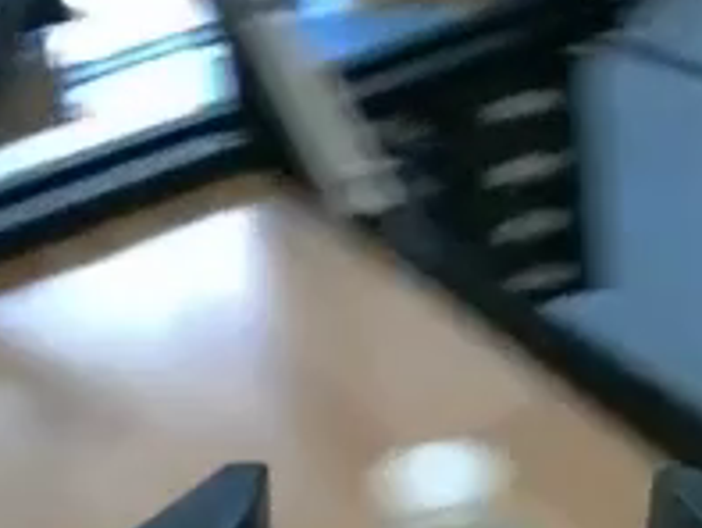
Work out which of point (678, 12) and point (55, 508) is closer to the camera. Answer: Point (55, 508).
How far into the scene is point (251, 58), counting from the camera? Answer: About 66.8 cm.
Compare the depth of point (318, 412) and point (351, 290); which is closer to the camera? Answer: Point (318, 412).
